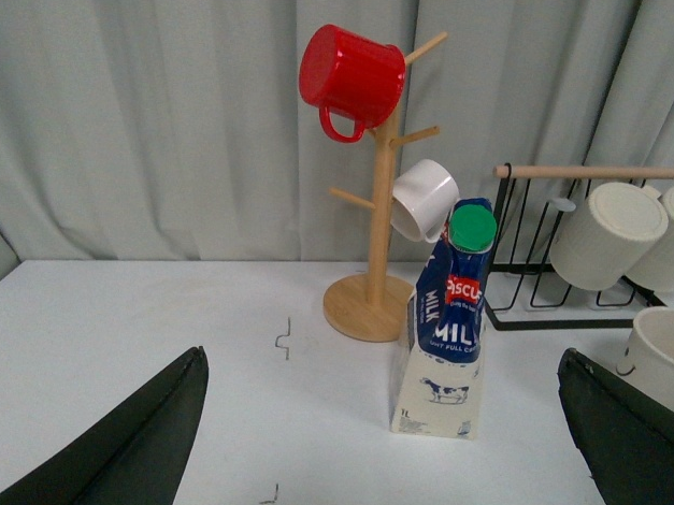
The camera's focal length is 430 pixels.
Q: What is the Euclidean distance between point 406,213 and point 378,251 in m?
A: Roughly 0.051 meters in a straight line.
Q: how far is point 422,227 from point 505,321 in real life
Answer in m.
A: Close to 0.154 meters.
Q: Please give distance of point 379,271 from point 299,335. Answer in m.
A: My estimate is 0.116 meters.
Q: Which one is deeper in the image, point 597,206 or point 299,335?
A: Point 299,335 lies farther out.
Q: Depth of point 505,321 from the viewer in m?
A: 0.493 meters or so.
